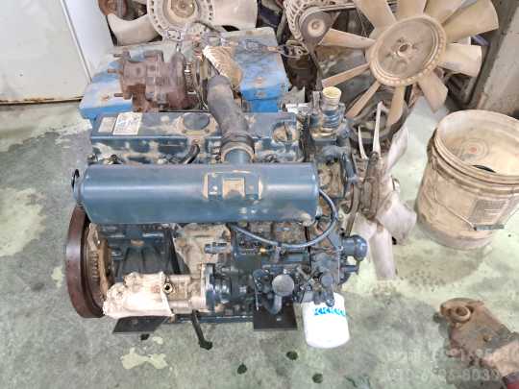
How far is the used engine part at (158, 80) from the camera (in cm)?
81.0
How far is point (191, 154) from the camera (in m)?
0.682
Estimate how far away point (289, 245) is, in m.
0.650
